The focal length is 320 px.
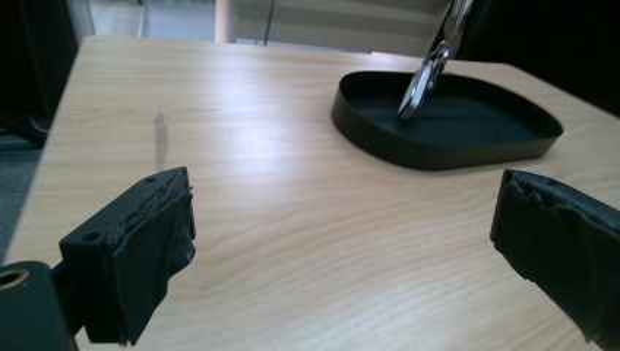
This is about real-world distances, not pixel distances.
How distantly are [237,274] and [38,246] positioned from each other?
0.102 meters

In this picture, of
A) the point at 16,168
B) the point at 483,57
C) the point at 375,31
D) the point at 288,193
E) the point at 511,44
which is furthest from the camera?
the point at 375,31

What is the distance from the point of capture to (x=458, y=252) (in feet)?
0.721

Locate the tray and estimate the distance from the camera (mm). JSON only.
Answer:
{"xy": [366, 123], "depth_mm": 285}

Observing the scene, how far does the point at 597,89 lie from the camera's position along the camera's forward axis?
118.6 cm

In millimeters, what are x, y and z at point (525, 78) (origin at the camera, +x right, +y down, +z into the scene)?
(463, -210, 677)

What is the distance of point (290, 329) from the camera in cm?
15.6

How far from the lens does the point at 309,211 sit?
0.730 ft

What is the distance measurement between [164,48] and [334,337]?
1.262ft

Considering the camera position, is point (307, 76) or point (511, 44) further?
point (511, 44)

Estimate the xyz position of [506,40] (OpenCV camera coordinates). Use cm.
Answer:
(90.4, -62.4, 144.8)

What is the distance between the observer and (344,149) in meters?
0.294

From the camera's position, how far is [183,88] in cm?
32.2

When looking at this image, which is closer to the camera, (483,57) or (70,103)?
(70,103)

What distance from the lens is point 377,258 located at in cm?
20.1

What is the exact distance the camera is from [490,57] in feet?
5.030

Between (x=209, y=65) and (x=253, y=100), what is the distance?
94mm

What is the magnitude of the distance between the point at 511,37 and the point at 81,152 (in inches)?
67.98
